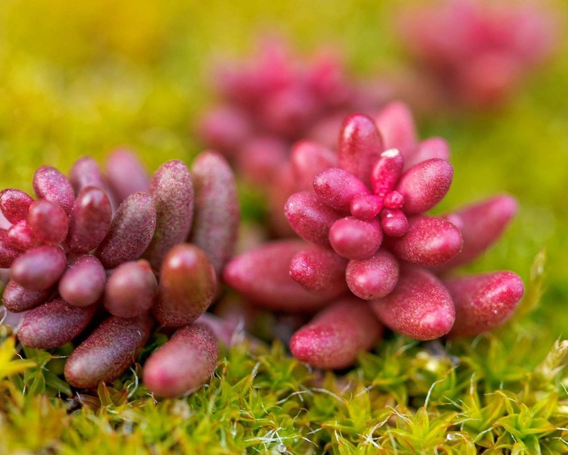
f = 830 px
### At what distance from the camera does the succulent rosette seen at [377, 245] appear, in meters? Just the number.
0.071

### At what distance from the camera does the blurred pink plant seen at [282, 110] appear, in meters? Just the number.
0.094

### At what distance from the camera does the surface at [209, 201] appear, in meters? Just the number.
0.079

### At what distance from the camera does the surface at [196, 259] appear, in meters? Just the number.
0.069

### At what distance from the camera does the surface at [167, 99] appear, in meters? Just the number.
0.105

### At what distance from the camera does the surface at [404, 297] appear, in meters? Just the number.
0.074

